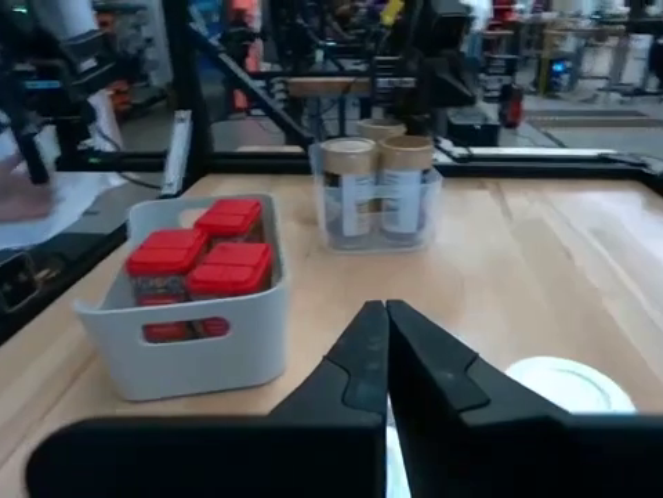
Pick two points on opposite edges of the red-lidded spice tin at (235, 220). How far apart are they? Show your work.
Real span ~ 5.7 cm
Edge pixels: (195, 224), (261, 219)
Span in pixels = sqrt((261 - 195)**2 + (224 - 219)**2) = 66 px
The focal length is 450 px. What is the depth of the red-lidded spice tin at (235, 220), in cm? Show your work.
Depth = focal length * real span / span in pixels = 450 * 5.7 / 66 = 38.9 cm
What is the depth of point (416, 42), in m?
0.55
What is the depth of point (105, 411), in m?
0.31
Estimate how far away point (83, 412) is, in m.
0.31
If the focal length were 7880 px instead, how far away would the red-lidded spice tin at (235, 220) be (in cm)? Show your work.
Depth = focal length * real span / span in pixels = 7880 * 5.7 / 66 = 680.5 cm
